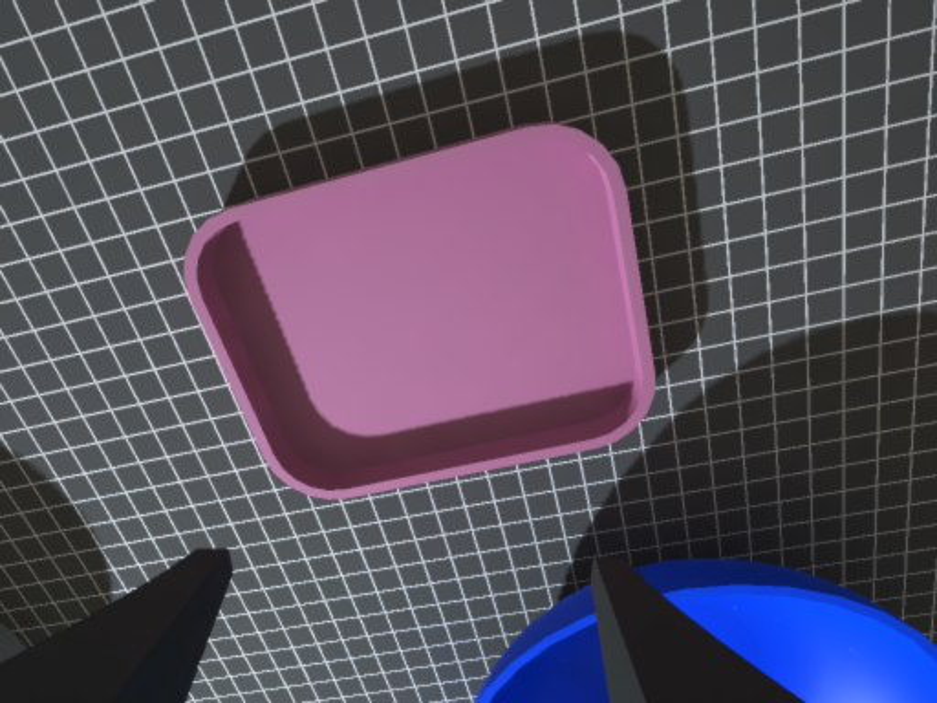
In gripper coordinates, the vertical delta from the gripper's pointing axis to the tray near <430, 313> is 1.7 centimeters up.
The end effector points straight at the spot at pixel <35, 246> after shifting 10.9 centimeters to the left and 3.4 centimeters up.
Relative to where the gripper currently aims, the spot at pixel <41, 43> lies 9.3 centimeters to the left and 8.3 centimeters up.
